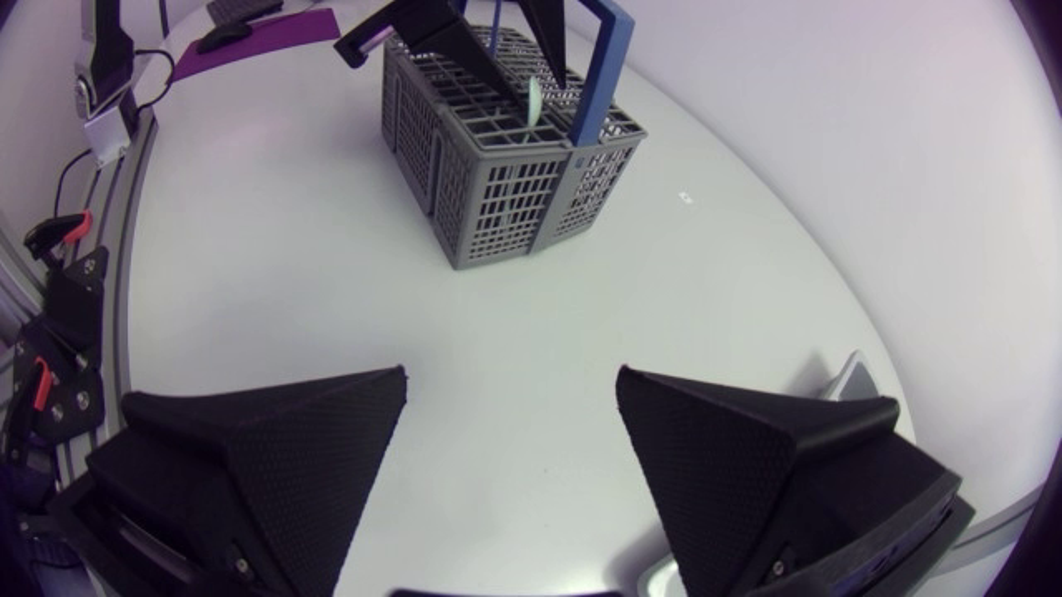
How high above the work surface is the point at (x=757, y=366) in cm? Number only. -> 0.0
